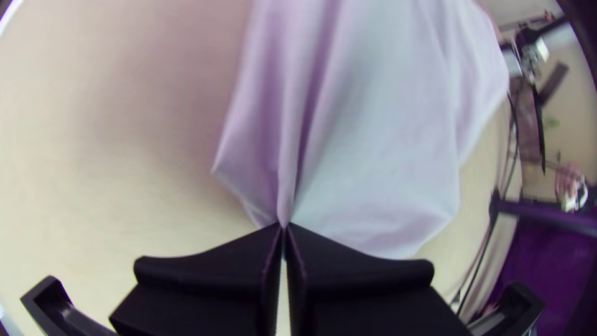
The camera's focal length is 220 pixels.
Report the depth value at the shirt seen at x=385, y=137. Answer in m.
Estimated at 0.134 m.
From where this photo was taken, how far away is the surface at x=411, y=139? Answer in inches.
Around 5.6 in.
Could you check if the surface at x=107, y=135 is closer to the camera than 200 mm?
Yep
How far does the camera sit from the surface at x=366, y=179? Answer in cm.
About 13.1 cm from the camera.
